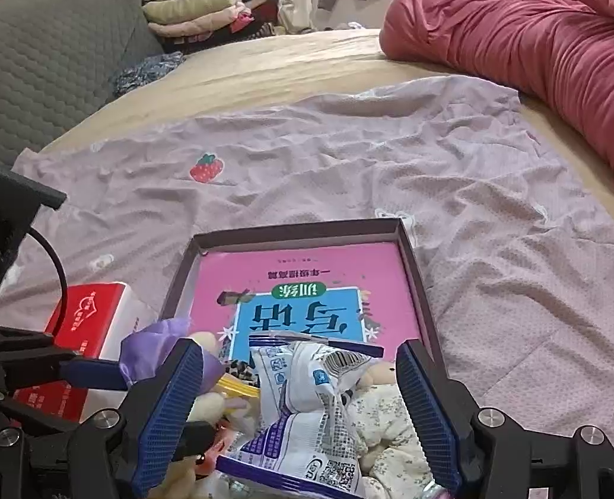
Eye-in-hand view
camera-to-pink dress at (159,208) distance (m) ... not in the image
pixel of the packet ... (302,412)
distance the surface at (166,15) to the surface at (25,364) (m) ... 2.032
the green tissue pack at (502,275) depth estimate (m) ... not visible
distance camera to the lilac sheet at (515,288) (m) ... 0.297
